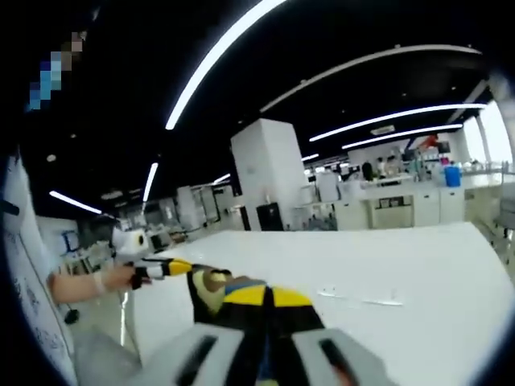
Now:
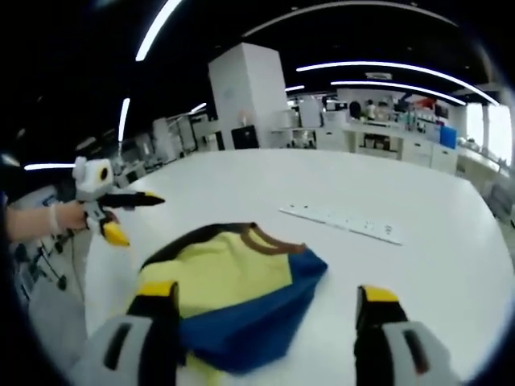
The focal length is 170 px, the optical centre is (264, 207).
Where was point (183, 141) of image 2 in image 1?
[206, 212]
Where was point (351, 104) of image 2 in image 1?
[363, 165]
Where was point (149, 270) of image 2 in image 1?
hidden
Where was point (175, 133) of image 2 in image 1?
[198, 202]
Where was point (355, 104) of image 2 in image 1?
[366, 165]
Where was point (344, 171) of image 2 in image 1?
[361, 252]
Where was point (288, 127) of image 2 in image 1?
[309, 203]
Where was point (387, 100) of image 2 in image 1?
[394, 153]
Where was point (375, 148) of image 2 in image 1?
[390, 207]
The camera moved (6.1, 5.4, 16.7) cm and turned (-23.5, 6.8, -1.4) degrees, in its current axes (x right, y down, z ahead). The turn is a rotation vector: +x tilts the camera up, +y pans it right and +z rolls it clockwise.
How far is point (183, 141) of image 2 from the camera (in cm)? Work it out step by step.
Same point in image 1: (206, 212)
Lens distortion: too large to triangulate
Depth ≈ 544.1 cm
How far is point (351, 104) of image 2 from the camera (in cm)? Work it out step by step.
Same point in image 1: (363, 165)
Lens distortion: too large to triangulate
Depth ≈ 441.2 cm
